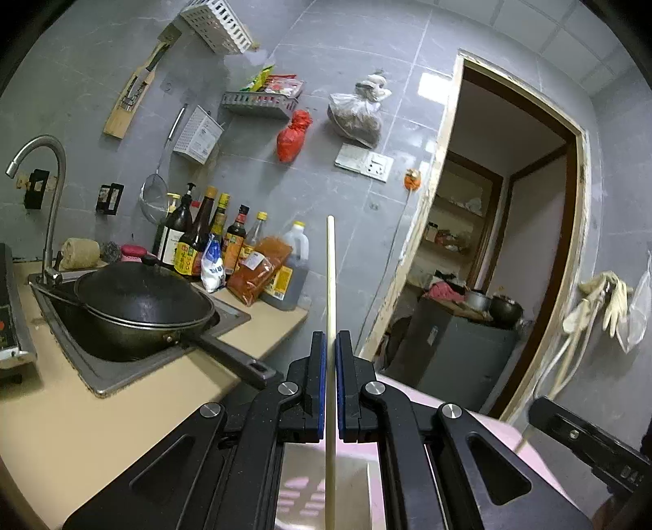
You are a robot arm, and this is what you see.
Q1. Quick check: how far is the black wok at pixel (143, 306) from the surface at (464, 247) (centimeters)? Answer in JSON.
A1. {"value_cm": 217.4}

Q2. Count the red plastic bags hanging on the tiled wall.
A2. There is one red plastic bag hanging on the wall.

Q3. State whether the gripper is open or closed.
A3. The gripper is closed around a thin, light-coloured stick.

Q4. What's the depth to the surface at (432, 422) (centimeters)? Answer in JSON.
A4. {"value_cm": 6.5}

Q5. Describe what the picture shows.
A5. A black gripper holds a thin, light-coloured stick upright in a grey-tiled kitchen, with a lidded black pan over a sink, a group of bottles on the counter, and a doorway leading to another room.

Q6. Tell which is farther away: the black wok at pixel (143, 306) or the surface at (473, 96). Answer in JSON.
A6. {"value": "surface at (473, 96)"}

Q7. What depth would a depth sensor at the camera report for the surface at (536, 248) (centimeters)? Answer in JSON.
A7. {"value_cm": 110.2}

